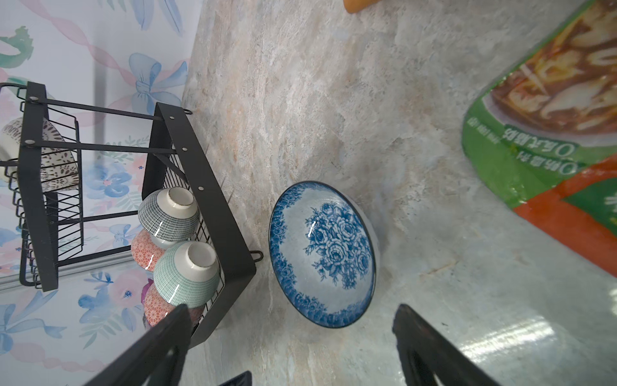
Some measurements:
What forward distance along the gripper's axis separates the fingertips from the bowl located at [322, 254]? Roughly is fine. Approx. 12 cm.
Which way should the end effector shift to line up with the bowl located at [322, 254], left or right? Right, that's it.
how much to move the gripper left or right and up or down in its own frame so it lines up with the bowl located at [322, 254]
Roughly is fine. Go 3 cm to the right and 8 cm down.
